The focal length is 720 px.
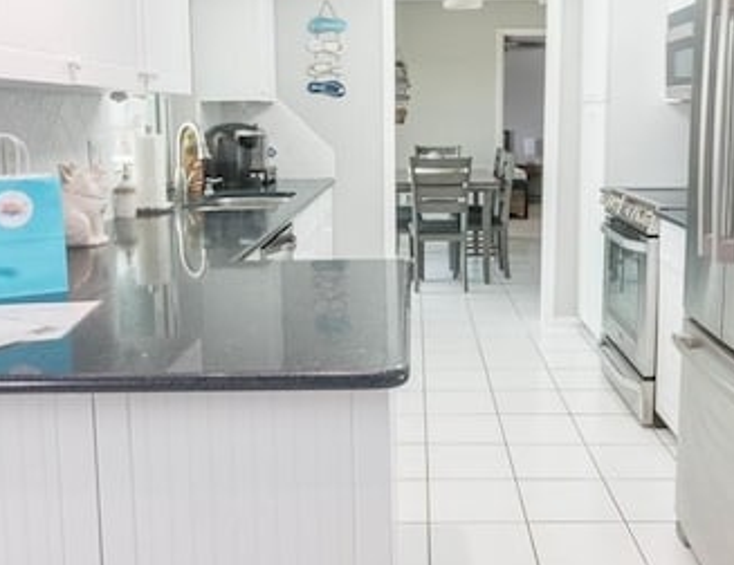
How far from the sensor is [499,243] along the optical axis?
18.9 ft

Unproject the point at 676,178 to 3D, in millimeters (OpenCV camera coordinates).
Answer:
(1624, -562, 3793)

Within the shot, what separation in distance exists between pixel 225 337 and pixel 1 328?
1.38ft

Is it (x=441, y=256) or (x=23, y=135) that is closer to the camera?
(x=23, y=135)

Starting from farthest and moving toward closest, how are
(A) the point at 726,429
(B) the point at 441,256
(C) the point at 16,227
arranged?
(B) the point at 441,256
(A) the point at 726,429
(C) the point at 16,227

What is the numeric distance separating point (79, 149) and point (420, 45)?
5570mm

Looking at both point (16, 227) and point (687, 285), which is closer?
point (16, 227)

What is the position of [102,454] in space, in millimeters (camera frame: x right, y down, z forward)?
(-451, 285, 1262)

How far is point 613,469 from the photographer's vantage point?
2.68 m

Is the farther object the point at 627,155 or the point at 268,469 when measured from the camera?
the point at 627,155

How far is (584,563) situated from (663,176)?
2.33 metres

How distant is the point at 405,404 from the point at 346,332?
1.95 meters

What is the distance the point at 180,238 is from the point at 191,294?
823 millimetres

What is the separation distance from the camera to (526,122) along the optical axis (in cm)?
873

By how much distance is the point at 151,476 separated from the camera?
1.27 meters

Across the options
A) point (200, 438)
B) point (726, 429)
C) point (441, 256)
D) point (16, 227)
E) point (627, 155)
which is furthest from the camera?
point (441, 256)

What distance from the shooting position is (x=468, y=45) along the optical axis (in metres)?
7.43

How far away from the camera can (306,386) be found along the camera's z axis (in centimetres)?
115

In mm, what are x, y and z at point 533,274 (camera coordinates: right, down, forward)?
(1299, -86, 5741)

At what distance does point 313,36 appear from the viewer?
4.20 meters

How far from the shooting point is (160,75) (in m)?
2.35

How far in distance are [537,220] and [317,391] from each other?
736 centimetres

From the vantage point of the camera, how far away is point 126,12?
2044mm
